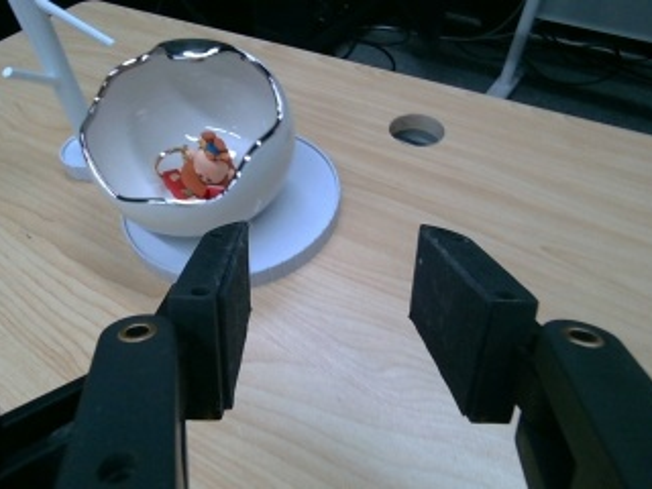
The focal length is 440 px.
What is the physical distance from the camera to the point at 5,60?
51.3 cm

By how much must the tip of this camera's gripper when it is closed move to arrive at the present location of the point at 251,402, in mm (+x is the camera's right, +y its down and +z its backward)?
(-44, 83, -135)

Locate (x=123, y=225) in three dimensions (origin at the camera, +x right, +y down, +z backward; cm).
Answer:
(-14.9, -1.4, -31.6)

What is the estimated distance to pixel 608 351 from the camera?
0.067 m

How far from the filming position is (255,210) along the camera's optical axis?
0.935 feet

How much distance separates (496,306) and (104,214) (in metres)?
0.340

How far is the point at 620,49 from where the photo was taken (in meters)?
1.743

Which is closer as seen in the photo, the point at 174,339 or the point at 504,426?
the point at 174,339

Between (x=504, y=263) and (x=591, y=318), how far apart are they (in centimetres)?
6.0

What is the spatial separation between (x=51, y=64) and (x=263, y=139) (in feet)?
0.614

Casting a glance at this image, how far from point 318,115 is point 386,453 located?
1.011 feet

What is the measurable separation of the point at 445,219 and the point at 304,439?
19.0 centimetres

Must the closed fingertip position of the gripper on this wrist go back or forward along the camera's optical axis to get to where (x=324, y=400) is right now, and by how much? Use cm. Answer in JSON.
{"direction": "forward", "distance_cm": 13.7}

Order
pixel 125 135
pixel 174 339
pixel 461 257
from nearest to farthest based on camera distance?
1. pixel 174 339
2. pixel 461 257
3. pixel 125 135

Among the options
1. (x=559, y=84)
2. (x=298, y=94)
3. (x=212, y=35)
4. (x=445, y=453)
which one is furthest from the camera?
(x=559, y=84)

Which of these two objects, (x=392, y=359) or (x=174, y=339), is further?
(x=392, y=359)

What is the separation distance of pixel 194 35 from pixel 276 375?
464 millimetres

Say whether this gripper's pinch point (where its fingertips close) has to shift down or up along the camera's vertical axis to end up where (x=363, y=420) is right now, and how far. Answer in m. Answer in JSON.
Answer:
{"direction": "down", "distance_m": 0.089}

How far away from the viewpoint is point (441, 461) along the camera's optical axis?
23.0cm

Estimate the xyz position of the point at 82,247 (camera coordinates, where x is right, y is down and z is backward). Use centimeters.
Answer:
(-18.4, 0.2, -32.2)

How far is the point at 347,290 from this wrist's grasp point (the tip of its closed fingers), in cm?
18.7

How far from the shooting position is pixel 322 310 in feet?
0.942

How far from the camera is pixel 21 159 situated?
390 mm

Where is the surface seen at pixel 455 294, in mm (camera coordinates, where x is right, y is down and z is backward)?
(24, 10, -86)

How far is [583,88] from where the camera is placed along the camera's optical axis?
1642 mm

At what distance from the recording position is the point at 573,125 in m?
0.415

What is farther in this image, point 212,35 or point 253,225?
point 212,35
